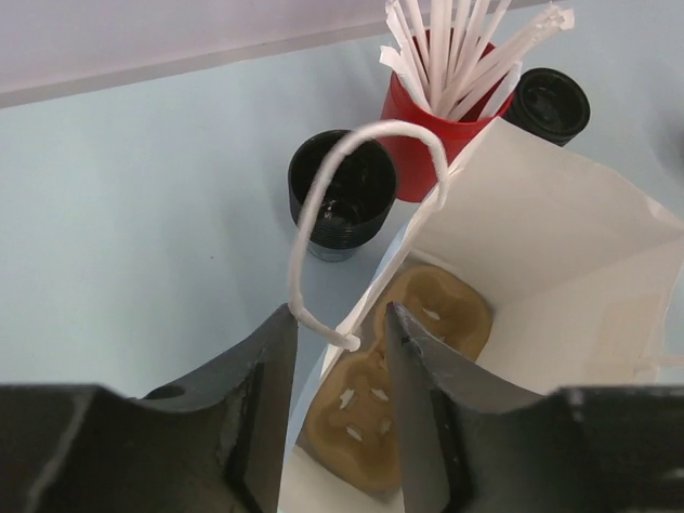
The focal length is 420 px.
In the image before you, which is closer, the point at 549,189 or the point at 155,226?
the point at 549,189

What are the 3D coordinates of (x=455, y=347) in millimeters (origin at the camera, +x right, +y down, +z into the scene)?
(118, 95, 439)

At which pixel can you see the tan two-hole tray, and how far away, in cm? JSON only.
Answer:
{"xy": [363, 399], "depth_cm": 40.1}

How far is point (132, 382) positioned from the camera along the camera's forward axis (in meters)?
0.406

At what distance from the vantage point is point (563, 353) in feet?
0.836

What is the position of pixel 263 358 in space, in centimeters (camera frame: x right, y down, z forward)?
(-1.7, 2.2, 9.1)

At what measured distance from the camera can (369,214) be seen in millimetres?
410

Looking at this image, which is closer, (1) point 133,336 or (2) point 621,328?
(2) point 621,328

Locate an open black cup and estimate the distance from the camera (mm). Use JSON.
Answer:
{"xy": [341, 196], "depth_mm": 419}

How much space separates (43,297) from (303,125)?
0.333m

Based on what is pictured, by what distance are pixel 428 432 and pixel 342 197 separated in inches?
14.12

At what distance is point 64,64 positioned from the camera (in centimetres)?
48.1

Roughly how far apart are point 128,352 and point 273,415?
0.375 m

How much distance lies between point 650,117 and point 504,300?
0.384 m

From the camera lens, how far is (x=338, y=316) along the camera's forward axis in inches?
17.52

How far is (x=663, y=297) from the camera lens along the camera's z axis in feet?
0.657

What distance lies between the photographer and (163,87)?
50.6 centimetres

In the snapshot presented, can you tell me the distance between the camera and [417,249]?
1.380 ft

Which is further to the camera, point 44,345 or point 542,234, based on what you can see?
point 44,345
